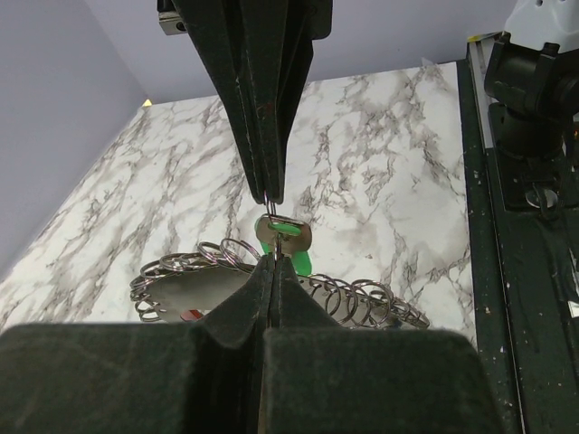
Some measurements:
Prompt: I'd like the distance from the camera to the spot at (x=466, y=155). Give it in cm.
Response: 47.5 cm

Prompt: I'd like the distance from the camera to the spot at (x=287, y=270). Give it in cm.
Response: 12.6 cm

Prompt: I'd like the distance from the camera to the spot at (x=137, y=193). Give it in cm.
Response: 63.2 cm

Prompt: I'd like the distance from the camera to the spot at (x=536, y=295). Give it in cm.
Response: 33.6 cm

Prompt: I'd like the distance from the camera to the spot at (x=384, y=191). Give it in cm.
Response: 47.2 cm

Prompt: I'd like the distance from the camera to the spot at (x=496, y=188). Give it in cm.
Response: 42.6 cm

